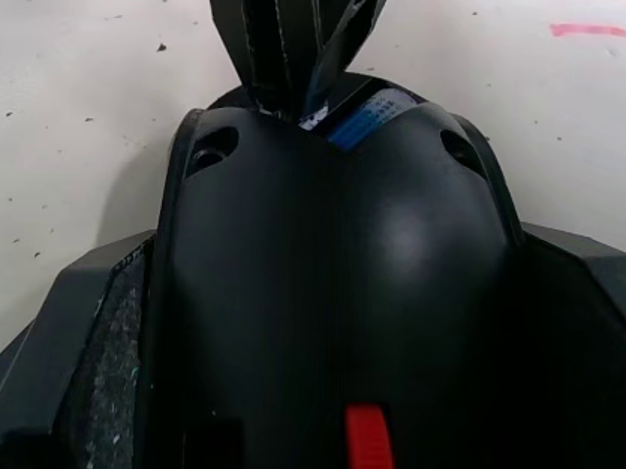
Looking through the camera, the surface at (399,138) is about 9.3 cm away.
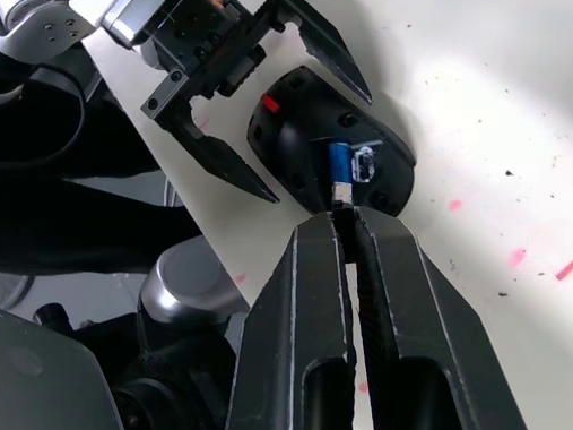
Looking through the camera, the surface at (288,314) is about 6.6 cm away.
